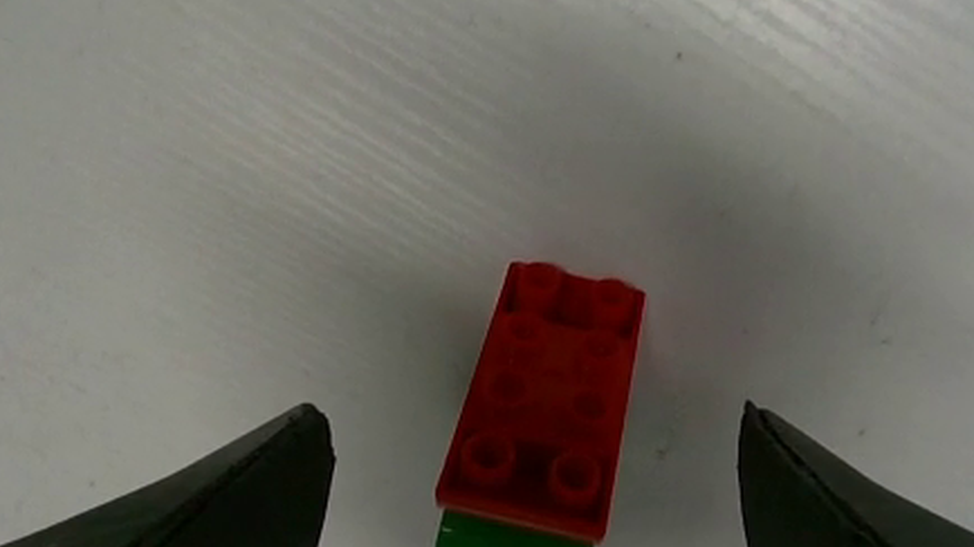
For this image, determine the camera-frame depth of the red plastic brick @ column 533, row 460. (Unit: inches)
Approx. 6.6 in.

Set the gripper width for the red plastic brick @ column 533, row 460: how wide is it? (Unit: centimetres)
Approx. 3.1 cm.

